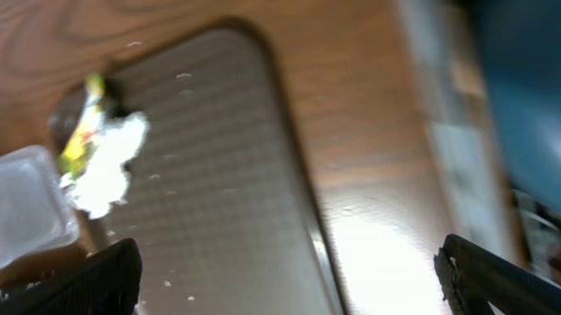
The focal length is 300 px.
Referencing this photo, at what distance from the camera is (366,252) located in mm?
283

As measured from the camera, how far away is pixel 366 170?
265 mm

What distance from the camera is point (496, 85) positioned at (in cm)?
14.7

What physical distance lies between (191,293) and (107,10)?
33.2 cm

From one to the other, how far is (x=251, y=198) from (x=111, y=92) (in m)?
0.197

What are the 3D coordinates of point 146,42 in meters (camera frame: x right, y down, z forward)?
(-0.138, -0.118, 0.310)

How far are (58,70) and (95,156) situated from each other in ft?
0.415

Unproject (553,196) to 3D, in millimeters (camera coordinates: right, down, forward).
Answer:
(140, 20, 152)

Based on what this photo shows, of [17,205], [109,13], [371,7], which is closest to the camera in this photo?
[371,7]

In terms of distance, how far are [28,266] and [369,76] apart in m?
0.575

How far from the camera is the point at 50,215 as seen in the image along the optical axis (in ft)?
1.382

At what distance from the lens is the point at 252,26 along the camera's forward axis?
0.268 metres

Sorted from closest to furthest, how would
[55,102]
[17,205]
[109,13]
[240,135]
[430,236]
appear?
[430,236] < [240,135] < [109,13] < [55,102] < [17,205]

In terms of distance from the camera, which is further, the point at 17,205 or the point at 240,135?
the point at 17,205

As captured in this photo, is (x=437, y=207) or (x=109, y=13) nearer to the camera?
(x=437, y=207)

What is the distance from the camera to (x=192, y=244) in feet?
1.149

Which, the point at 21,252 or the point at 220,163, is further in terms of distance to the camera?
the point at 21,252

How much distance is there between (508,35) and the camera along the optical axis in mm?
139

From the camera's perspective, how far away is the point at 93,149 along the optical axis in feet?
1.094

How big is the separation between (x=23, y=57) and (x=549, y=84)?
512 mm

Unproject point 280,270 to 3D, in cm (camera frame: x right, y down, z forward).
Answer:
(0.1, 11.8, 31.7)

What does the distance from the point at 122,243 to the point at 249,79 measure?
0.213 metres

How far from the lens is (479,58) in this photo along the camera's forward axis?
15.1 cm
